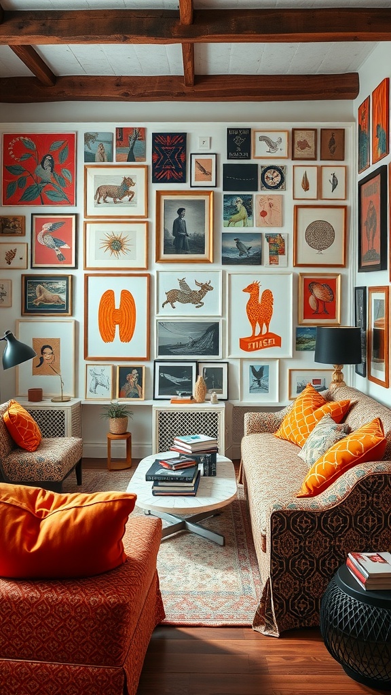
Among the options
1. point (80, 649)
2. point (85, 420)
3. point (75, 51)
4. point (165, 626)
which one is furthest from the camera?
point (85, 420)

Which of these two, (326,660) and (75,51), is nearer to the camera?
(326,660)

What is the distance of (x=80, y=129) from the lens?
540 cm

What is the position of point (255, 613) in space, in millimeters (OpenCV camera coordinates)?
(274, 1217, 2711)

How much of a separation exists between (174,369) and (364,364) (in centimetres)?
169

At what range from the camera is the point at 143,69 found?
5137mm

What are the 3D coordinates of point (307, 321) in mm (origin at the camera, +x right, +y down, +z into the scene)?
(1019, -238, 5418)

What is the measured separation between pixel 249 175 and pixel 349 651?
13.6ft

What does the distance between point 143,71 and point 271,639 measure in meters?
4.57

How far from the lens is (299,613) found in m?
2.66

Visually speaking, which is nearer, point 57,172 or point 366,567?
point 366,567

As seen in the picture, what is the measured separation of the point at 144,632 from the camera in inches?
89.1

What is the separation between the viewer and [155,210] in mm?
5406

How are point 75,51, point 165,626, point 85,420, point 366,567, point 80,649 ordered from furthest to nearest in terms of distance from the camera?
1. point 85,420
2. point 75,51
3. point 165,626
4. point 366,567
5. point 80,649

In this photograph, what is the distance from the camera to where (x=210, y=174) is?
5.37 meters

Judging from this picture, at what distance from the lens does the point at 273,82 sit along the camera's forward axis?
524 centimetres

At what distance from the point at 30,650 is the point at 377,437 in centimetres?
179

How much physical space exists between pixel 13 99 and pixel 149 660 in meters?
4.87

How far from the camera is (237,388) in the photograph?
546cm

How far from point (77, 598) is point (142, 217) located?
408 cm

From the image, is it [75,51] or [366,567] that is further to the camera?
[75,51]

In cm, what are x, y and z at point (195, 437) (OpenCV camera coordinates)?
(0, 60, 398)

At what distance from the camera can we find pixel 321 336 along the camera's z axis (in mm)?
4672
